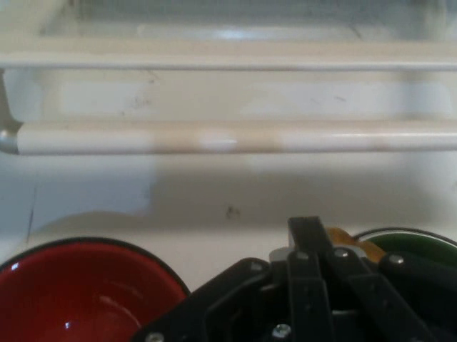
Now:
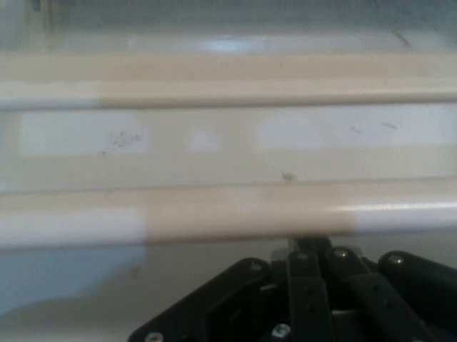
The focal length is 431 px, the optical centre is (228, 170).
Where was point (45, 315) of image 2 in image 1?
[83, 223]
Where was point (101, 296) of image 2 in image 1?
[123, 212]
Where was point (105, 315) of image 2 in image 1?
[126, 224]
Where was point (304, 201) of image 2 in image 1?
[255, 131]
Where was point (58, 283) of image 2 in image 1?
[93, 202]
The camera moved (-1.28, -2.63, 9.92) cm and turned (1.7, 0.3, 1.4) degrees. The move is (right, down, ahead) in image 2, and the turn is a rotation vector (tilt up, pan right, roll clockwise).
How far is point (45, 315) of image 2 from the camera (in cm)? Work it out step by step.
In image 1: (83, 223)
Lens distortion: small
With the camera's turn undone = (83, 223) rotated by (-1.7, -0.3, -1.4) degrees = (81, 240)
Shift in y = 240 − 315 = -75 px
Pixels from centre = 240 − 170 = 70 px
Depth = (focal length × move down − pixels from centre × move ahead) ÷ shift = (431 × (-2.63) − 70 × 9.92) ÷ (-75) = (-1133.53 − 694.4) ÷ (-75) = -1827.93 ÷ (-75) = 24.4 cm
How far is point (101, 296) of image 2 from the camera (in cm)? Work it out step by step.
In image 1: (123, 212)
Lens distortion: small
With the camera's turn undone = (123, 212) rotated by (-1.7, -0.3, -1.4) degrees = (121, 228)
Shift in y = 228 − 296 = -68 px
Pixels from centre = 228 − 170 = 58 px
Depth = (focal length × move down − pixels from centre × move ahead) ÷ shift = (431 × (-2.63) − 58 × 9.92) ÷ (-68) = (-1133.53 − 575.36) ÷ (-68) = -1708.89 ÷ (-68) = 25.1 cm
